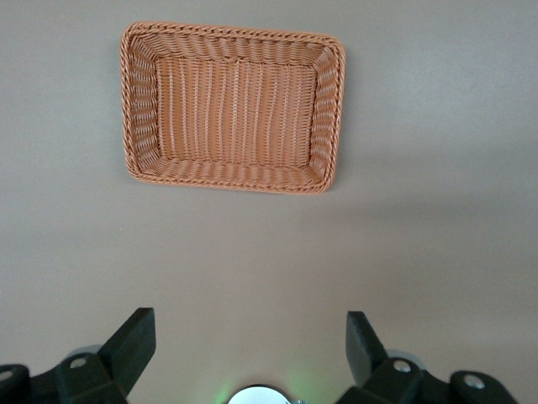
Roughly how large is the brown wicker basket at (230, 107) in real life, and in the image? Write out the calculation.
Physical size ≈ 34.4 cm
Edges: (122, 100), (340, 116)
Size in the image = √((340 − 122)² + (116 − 100)²) = 219 px
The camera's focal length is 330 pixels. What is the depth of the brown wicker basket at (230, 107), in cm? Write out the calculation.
Distance from the camera = focal length × physical size ÷ size in the image = 330 × 34.4 ÷ 219 = 51.8 cm
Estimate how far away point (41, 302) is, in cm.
66.1
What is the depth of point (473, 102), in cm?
56.3
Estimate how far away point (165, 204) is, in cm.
61.2
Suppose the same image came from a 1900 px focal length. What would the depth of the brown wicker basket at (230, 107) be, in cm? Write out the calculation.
Distance from the camera = focal length × physical size ÷ size in the image = 1900 × 34.4 ÷ 219 = 298.4 cm
